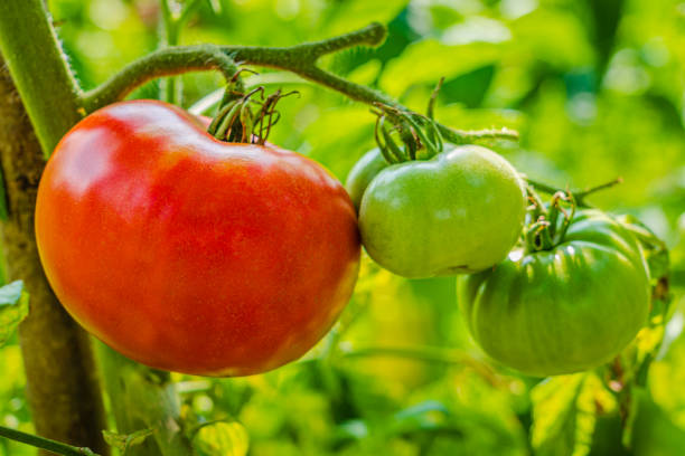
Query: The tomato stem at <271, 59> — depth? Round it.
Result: It's about 36 cm away.
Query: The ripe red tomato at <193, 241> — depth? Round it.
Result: It's about 32 cm away.
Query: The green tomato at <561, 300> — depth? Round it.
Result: It's about 37 cm away.
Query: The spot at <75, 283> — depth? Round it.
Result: It's about 33 cm away.
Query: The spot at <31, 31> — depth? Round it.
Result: It's about 36 cm away.
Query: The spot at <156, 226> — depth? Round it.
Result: It's about 32 cm away.
